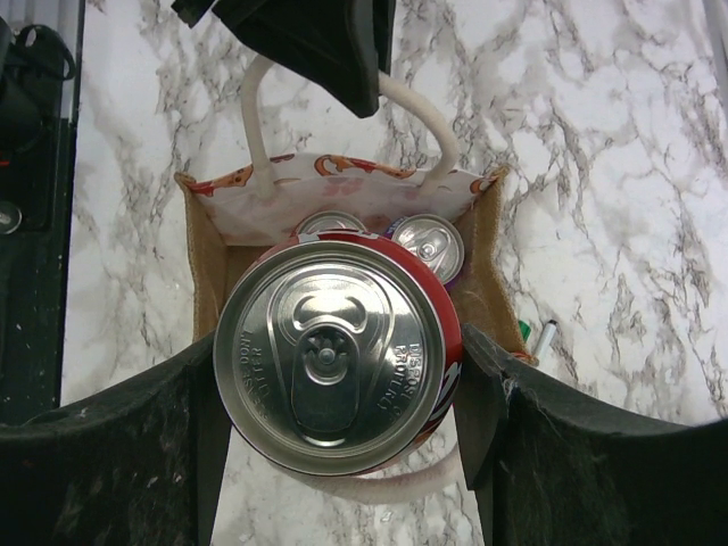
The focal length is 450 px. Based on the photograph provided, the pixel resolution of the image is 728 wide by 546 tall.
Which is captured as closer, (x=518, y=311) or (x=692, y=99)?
(x=518, y=311)

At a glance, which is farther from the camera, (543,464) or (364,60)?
(364,60)

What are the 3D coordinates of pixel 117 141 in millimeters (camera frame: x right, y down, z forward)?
(-237, -127, 423)

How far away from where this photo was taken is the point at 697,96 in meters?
0.517

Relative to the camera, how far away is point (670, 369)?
451mm

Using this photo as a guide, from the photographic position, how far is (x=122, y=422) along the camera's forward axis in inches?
2.83

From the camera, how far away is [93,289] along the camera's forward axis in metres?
0.397

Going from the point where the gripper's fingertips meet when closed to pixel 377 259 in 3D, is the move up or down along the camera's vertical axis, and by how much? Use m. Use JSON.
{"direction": "up", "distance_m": 0.022}

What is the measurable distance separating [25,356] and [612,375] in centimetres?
54.2

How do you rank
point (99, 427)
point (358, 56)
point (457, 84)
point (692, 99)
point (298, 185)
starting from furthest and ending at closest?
1. point (692, 99)
2. point (457, 84)
3. point (298, 185)
4. point (358, 56)
5. point (99, 427)

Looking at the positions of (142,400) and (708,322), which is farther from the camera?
(708,322)

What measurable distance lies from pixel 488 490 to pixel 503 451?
15 mm

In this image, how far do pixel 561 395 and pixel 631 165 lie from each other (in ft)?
1.637

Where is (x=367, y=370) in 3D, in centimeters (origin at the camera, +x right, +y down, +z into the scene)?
(0.0, 2.2, 10.3)

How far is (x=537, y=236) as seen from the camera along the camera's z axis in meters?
0.459

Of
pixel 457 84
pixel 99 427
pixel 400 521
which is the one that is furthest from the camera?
pixel 457 84

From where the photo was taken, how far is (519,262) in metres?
0.451

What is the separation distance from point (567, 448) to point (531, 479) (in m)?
0.015

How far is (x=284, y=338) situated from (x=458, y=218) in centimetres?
26.2

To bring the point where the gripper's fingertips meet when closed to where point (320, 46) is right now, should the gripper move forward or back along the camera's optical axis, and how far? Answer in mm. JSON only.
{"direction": "forward", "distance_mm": 46}

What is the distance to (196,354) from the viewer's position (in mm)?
111

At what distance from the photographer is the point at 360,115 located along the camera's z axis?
235 millimetres

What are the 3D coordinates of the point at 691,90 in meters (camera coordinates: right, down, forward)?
(0.380, -0.216, 0.518)

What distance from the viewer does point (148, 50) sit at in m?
0.443

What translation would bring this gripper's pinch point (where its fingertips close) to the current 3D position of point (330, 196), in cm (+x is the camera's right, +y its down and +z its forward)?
(-2.0, -7.7, 18.8)

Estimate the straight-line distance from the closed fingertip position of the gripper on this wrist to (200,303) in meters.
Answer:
0.145

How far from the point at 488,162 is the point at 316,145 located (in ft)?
0.586
